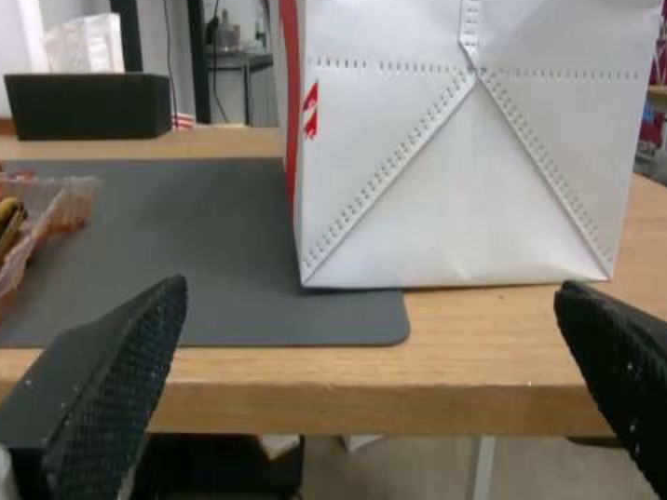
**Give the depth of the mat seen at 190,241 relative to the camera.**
32.8 centimetres

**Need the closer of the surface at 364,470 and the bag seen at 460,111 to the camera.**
The bag seen at 460,111

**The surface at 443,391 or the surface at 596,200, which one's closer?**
The surface at 443,391

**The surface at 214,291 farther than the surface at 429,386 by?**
7.4 centimetres

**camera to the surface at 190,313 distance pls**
23.7 centimetres

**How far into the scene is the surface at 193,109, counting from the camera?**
145.3 centimetres

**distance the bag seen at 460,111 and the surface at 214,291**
15.8 centimetres

